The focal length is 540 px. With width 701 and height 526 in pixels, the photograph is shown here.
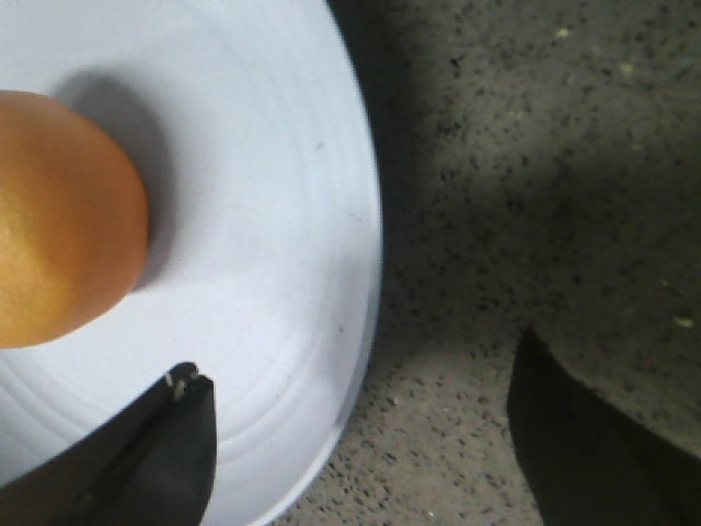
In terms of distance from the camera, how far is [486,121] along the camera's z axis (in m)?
0.140

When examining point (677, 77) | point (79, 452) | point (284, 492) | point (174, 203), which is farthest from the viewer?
point (174, 203)

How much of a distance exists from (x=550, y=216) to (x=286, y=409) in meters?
0.094

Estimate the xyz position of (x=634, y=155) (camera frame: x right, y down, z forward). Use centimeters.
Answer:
(6.8, -2.2, 12.8)

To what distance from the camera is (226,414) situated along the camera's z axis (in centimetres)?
18.2

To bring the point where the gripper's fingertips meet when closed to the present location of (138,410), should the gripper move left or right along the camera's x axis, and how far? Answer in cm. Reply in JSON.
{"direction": "left", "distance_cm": 3.8}

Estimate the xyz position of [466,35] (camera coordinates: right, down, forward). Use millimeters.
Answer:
(30, -55, 138)

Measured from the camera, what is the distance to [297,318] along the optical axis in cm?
16.6

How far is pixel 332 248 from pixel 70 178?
0.071 metres

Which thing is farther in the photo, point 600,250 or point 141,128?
point 141,128

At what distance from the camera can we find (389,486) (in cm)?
17.2

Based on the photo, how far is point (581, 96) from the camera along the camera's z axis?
0.131 m

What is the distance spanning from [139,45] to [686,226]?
16.4cm

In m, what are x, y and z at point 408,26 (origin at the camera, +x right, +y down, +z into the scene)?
(0.016, -0.059, 0.143)

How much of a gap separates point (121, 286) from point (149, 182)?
41 mm

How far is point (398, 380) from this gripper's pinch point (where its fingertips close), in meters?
0.049

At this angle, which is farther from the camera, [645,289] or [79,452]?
[645,289]

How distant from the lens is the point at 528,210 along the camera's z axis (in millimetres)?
140

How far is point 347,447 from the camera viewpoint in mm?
175

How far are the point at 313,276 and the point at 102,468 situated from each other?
0.299 feet

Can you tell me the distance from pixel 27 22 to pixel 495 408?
0.651 feet

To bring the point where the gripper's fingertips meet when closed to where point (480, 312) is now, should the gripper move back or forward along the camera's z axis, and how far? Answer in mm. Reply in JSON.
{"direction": "forward", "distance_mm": 33}

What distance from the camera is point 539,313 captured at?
143 mm

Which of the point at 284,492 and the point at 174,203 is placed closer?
the point at 284,492

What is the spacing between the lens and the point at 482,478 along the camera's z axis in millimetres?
159

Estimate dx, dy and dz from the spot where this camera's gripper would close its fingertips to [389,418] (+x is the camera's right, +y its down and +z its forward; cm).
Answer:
(1.0, 2.0, 5.1)

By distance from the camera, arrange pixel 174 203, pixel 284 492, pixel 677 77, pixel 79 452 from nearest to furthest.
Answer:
pixel 79 452
pixel 677 77
pixel 284 492
pixel 174 203
